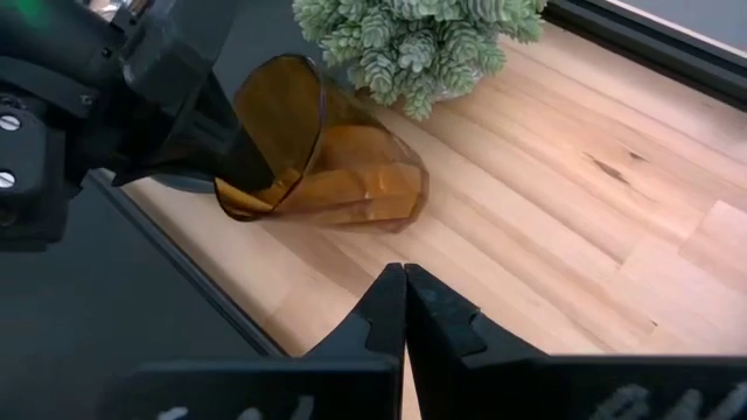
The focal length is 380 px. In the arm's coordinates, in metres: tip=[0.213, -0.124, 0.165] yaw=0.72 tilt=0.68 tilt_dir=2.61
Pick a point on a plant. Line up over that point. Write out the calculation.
Plant: pixel (416, 46)
Going straight down, the gripper lands at: (444, 305)
Gap right in the image ≈ -0.003 m
Gap up in the image ≈ 0.137 m
Image right, in the arm's axes = (cos(yaw), sin(yaw)) = (cos(0.72), sin(0.72)) = (0.752, 0.659)
Image up, in the arm's axes = (-sin(yaw), cos(yaw)) = (-0.659, 0.752)
Move = gap right · image right + gap up · image up = -0.003 · (0.752, 0.659) + 0.137 · (-0.659, 0.752) = (-0.093, 0.101) m
Target = tip + move = (0.213, -0.124) + (-0.093, 0.101) = (0.120, -0.023) m
Distance to move = √((-0.093)² + 0.101²) = 0.137 m
Lined up before the move (within 0.02 m)? 0.137 ≥ 0.02, so no
